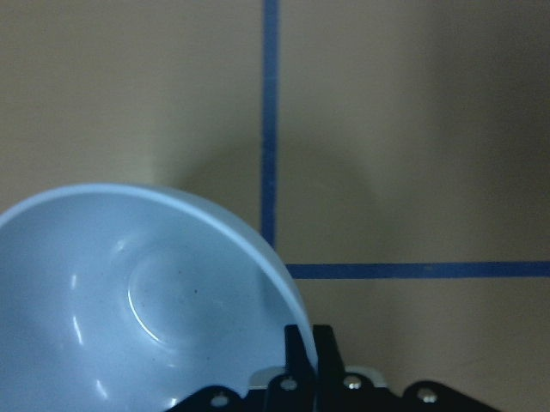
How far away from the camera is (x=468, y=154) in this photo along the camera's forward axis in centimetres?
22.3

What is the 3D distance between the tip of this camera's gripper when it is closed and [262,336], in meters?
0.033

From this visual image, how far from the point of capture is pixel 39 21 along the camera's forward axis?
0.235 metres

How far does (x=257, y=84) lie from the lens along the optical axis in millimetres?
228

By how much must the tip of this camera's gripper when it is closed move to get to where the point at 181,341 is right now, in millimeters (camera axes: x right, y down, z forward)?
(-60, 9, 38)

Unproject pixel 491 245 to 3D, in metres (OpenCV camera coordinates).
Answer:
(0.123, 0.022, 0.229)

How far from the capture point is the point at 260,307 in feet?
0.620

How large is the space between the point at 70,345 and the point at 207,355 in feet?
0.204

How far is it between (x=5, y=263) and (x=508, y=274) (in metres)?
0.252

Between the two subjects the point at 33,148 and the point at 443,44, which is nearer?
the point at 443,44

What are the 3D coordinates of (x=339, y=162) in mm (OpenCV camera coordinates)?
(36, -26, 230)

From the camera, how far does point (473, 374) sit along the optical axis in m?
0.241

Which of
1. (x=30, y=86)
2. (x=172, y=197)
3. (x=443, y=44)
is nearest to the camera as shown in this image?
(x=172, y=197)

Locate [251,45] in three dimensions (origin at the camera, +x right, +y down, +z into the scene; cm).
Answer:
(-1.5, -9.2, 22.5)

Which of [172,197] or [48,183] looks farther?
[48,183]

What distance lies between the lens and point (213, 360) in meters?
0.194

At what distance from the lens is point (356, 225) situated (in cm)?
23.5

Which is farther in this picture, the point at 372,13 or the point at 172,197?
the point at 372,13

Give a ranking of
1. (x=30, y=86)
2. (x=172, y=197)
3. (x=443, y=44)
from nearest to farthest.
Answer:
(x=172, y=197) → (x=443, y=44) → (x=30, y=86)

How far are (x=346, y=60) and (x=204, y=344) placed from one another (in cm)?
16.9

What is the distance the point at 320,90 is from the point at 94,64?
5.27 inches

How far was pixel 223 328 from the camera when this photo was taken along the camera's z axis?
0.197m

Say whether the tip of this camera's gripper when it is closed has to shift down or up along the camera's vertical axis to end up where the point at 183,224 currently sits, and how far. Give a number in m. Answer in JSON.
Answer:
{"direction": "up", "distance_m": 0.050}

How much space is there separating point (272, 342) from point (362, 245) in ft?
0.278

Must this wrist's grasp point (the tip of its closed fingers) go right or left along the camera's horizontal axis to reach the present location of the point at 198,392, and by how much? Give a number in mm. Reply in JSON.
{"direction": "left", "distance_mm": 34}

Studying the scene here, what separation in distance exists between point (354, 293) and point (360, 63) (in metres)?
0.133

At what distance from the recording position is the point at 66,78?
0.239m
